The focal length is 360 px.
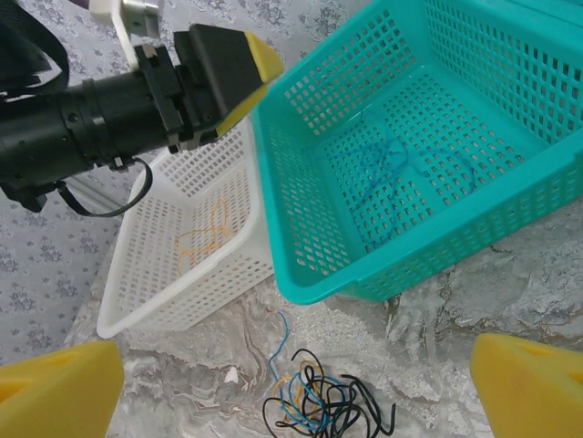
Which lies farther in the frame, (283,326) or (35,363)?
(283,326)

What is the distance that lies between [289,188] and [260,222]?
0.052m

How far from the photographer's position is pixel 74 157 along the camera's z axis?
8.96 inches

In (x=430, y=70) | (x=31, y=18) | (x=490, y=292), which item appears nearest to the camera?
(x=31, y=18)

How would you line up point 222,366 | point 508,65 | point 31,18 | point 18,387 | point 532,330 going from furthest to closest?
point 222,366 → point 508,65 → point 532,330 → point 31,18 → point 18,387

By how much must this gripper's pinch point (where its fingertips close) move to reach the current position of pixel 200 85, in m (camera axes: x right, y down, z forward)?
(-0.061, -0.123, 0.138)

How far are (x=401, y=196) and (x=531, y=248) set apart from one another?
13.4 centimetres

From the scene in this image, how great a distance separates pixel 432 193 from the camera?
1.166 feet

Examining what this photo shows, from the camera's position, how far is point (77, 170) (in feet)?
0.772

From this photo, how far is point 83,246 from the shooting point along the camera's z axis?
86.2 cm

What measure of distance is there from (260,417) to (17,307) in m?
0.655

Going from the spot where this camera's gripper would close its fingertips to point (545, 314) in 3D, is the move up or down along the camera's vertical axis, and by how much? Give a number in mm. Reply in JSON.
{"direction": "down", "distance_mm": 31}

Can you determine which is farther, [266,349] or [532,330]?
[266,349]

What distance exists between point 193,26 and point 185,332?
39.6cm

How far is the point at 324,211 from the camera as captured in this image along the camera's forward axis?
1.317 ft

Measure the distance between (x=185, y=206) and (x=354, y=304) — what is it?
427 millimetres

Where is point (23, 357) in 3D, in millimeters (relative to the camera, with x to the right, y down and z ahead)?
(-542, 277, 708)

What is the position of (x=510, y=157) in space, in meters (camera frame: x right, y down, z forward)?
(0.200, -0.057, 0.323)

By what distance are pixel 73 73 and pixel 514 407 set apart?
2.530 feet

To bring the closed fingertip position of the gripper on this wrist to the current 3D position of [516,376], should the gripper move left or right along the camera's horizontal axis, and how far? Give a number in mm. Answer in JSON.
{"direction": "right", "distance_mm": 48}

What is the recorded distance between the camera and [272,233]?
31.0 cm

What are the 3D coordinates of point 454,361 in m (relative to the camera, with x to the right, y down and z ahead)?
(0.122, 0.107, 0.266)

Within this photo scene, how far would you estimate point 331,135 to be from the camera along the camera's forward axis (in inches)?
20.39

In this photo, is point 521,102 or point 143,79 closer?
point 143,79

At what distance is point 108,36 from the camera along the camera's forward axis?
0.567 metres

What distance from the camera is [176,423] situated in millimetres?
408

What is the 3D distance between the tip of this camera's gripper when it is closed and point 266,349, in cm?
31.2
